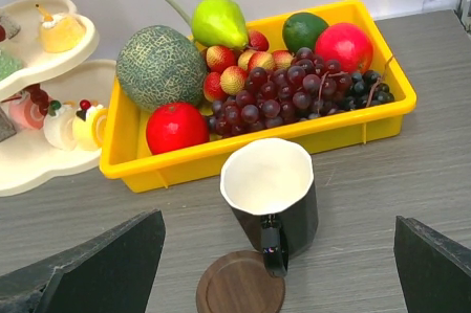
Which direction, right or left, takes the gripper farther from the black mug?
Right

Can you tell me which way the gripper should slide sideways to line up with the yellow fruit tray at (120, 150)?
Left

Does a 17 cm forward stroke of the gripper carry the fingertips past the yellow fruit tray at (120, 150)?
No

